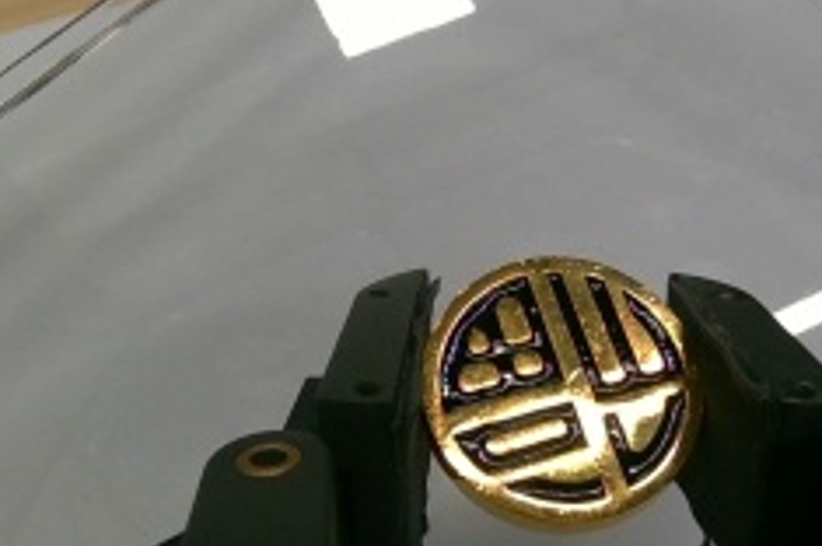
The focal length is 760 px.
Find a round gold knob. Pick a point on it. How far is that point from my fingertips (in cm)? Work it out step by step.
Where the fingertips would meet: pixel (547, 344), depth ~ 11.4 cm
Round gold knob: pixel (564, 397), depth ~ 8.9 cm
Forward = object depth - fingertip depth = 8.9 - 11.4 = -2.5 cm
Right of the fingertips ~ 0.0 cm
Down from the fingertips ~ 0.5 cm
Total distance = sqrt(forward**2 + right**2 + down**2) = sqrt((-2.5)**2 + 0.0**2 + 0.5**2) = 2.5 cm
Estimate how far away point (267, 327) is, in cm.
15.9
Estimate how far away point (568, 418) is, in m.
0.088
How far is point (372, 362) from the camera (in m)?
0.081
